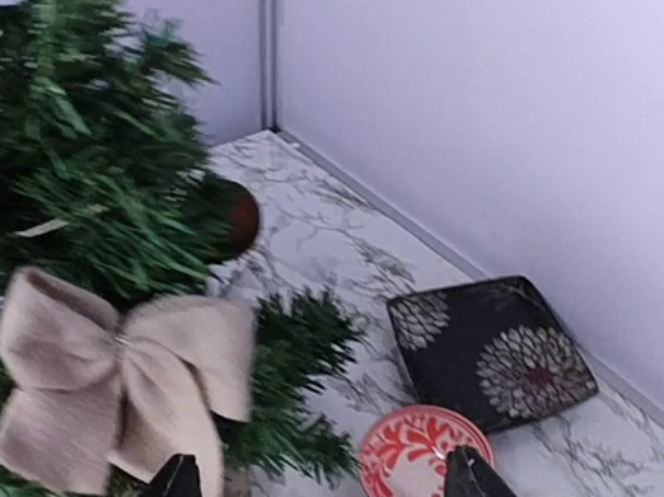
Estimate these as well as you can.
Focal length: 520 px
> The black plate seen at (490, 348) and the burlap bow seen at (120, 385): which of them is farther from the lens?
black plate
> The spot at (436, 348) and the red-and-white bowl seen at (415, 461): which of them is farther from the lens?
spot at (436, 348)
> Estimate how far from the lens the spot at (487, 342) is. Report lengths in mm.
561
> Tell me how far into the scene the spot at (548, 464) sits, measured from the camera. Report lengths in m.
0.452
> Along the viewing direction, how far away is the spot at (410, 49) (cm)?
63.5
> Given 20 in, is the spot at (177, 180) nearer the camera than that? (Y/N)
Y
